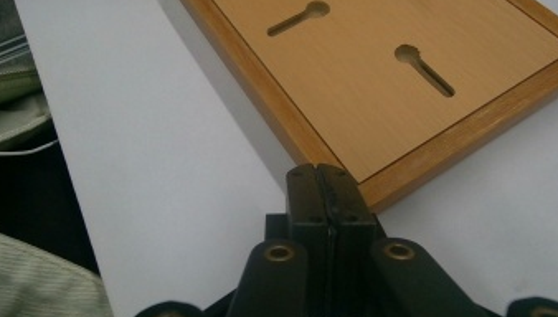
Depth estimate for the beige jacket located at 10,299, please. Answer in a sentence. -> The beige jacket located at 10,299 is at a depth of 17.0 cm.
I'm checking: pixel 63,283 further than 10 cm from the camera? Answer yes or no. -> Yes.
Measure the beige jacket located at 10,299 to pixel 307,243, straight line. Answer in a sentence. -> The beige jacket located at 10,299 and pixel 307,243 are 17.2 cm apart.
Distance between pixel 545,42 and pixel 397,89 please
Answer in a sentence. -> A straight line from pixel 545,42 to pixel 397,89 would be 7.2 cm long.
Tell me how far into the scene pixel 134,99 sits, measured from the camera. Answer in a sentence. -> The estimated depth of pixel 134,99 from the camera is 17.3 cm.
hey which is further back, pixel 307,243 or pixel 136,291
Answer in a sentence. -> Between pixel 136,291 and pixel 307,243, the one that lies farther from the camera is pixel 136,291.
